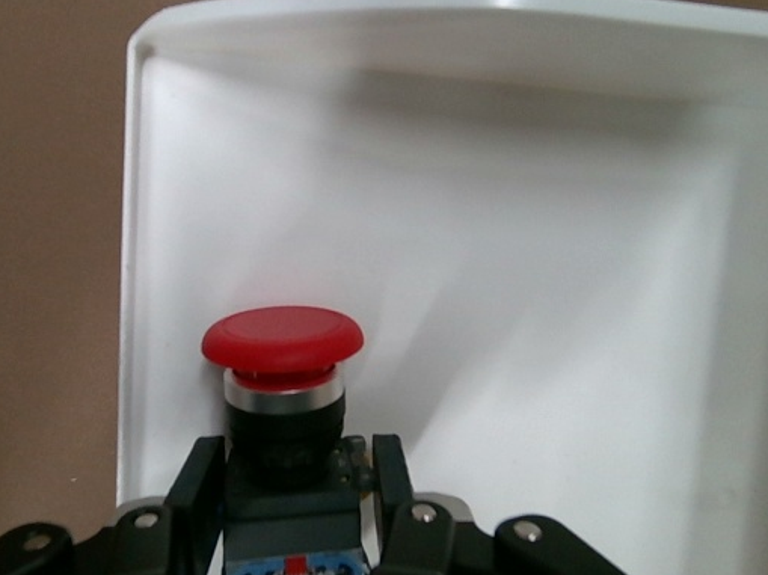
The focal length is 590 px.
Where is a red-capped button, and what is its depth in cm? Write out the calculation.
Location: (273, 341)
Edges: (202, 344), (361, 344)
Size in the image = 361 - 202 = 159 px
Actual size: about 4.2 cm
Depth = focal length * actual size / size in the image = 590 * 4.2 / 159 = 15.6 cm
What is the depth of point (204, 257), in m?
0.17
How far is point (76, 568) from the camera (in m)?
0.11
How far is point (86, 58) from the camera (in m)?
0.28
